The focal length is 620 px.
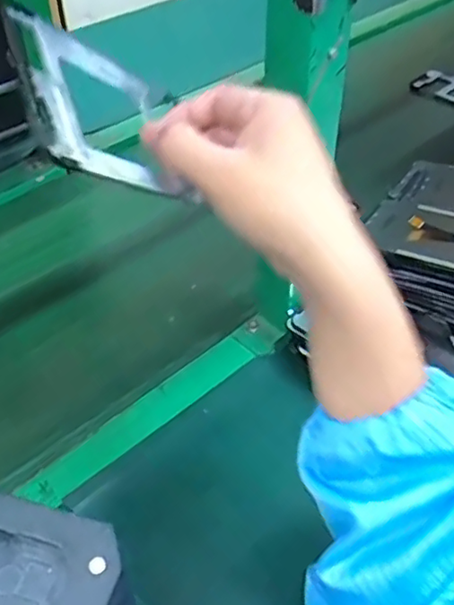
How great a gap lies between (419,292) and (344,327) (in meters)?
0.250

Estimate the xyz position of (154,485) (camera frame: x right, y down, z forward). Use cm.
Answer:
(-5.4, 13.6, 46.1)

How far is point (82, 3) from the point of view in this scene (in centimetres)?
188.8

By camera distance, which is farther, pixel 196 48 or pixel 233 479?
pixel 196 48

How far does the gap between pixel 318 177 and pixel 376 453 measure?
0.141 meters

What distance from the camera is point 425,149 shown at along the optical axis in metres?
1.008

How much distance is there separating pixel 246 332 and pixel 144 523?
20.1 cm

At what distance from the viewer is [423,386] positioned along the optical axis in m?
0.320

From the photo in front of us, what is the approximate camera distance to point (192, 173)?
31.4 centimetres

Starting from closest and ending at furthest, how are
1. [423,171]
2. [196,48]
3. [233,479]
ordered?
[233,479] < [423,171] < [196,48]

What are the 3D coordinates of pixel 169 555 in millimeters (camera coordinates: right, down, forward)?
(-40, 173, 426)

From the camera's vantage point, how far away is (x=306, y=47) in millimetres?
388

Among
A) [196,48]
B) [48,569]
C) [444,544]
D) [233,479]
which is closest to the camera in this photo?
[48,569]

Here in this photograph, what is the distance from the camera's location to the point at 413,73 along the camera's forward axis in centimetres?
95.2

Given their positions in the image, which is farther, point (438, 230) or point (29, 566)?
point (438, 230)

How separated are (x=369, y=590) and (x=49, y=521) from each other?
0.543ft

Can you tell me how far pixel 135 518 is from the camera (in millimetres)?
445

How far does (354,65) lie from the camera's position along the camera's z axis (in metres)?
1.016

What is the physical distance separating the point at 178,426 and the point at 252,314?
13.6 centimetres

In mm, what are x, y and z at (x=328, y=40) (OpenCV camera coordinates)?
(64, -166, 389)

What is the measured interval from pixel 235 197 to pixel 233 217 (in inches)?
0.42

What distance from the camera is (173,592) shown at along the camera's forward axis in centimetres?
41.2

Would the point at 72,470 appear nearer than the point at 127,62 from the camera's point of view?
Yes
